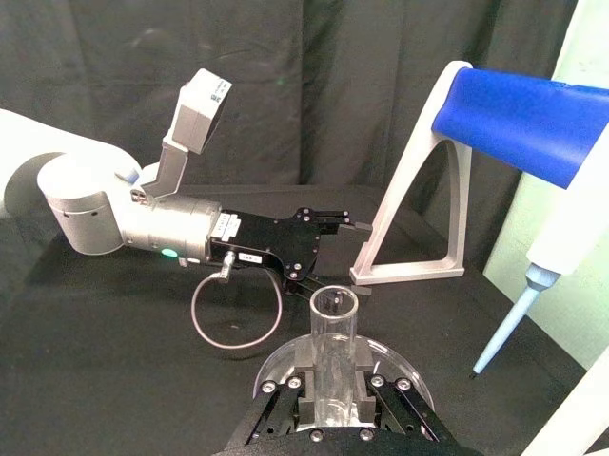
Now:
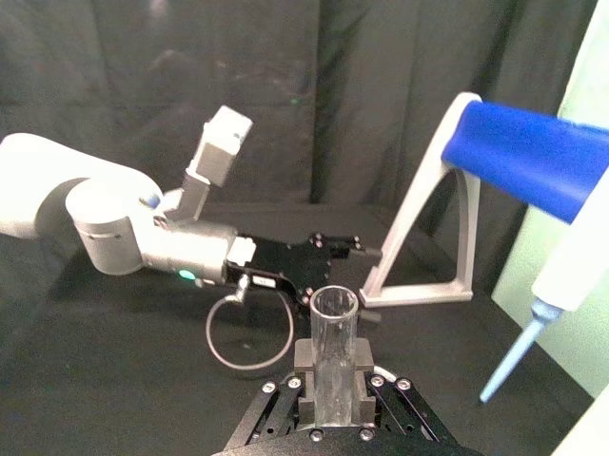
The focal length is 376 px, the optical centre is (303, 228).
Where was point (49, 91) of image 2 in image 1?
[20, 69]
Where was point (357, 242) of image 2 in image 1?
[346, 217]
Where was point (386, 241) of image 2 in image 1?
[376, 217]
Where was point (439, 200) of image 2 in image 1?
[428, 179]
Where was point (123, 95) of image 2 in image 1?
[100, 72]
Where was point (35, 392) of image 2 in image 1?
[13, 379]
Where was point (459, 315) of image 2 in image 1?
[450, 291]
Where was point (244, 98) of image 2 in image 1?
[227, 74]
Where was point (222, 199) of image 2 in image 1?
[207, 182]
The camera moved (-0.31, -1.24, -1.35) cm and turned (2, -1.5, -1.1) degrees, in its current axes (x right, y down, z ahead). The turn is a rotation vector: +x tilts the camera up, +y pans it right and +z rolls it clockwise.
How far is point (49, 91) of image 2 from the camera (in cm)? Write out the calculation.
In image 1: (20, 69)
Lens distortion: small
Corrected for the turn = (20, 69) rotated by (-2, 1.5, 1.1) degrees = (42, 82)
Shift in y = 82 − 91 = -9 px, too small to triangulate
Depth by eye ≈ 67.5 cm
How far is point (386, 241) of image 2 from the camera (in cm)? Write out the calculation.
In image 1: (376, 217)
Lens distortion: small
Corrected for the turn = (376, 217) rotated by (-2, 1.5, 1.1) degrees = (386, 232)
Shift in y = 232 − 241 = -9 px, too small to triangulate
Depth by eye ≈ 48.8 cm
